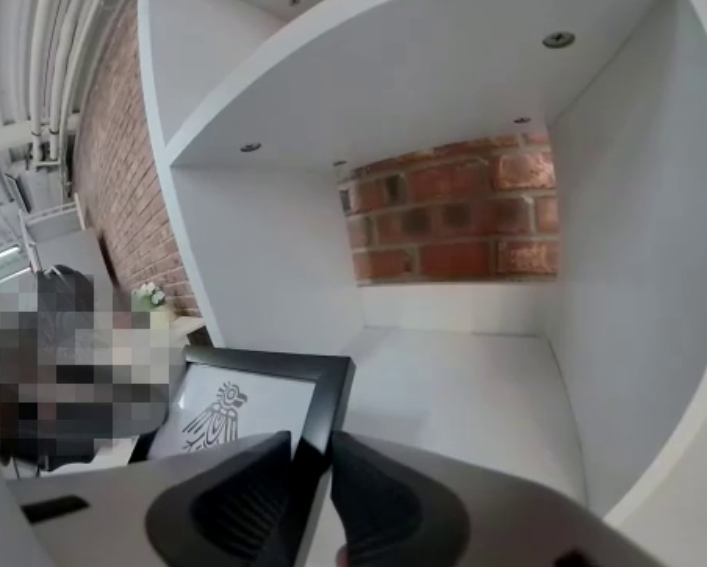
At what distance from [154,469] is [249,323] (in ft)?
0.47

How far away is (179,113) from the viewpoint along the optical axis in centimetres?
13.0

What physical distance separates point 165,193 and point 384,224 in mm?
325

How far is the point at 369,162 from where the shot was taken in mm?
286

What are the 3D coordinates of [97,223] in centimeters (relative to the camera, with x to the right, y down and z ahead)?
(-209.1, -59.8, 128.8)

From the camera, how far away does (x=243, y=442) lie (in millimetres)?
80

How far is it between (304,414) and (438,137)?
10.55 inches

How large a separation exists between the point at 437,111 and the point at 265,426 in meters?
0.24

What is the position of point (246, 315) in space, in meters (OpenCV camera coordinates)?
(-0.088, 0.026, 0.180)

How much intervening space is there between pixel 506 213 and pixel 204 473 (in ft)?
1.34

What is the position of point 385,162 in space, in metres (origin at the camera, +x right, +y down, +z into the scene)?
(0.055, -0.196, 0.373)

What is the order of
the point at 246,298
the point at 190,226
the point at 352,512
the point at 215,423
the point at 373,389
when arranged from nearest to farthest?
the point at 352,512
the point at 215,423
the point at 190,226
the point at 246,298
the point at 373,389

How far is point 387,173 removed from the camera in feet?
1.23

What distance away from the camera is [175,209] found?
0.14 metres

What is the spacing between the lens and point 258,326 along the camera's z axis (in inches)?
7.53

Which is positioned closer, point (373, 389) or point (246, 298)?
point (246, 298)

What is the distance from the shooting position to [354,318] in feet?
1.12

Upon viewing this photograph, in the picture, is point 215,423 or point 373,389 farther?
point 373,389

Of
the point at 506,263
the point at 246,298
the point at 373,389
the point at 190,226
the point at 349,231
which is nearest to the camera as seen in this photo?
the point at 190,226

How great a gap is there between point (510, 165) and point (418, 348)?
0.924 ft

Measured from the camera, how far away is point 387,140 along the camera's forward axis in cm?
21.4

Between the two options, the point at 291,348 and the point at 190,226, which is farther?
the point at 291,348

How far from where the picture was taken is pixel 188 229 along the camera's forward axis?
14.0 cm
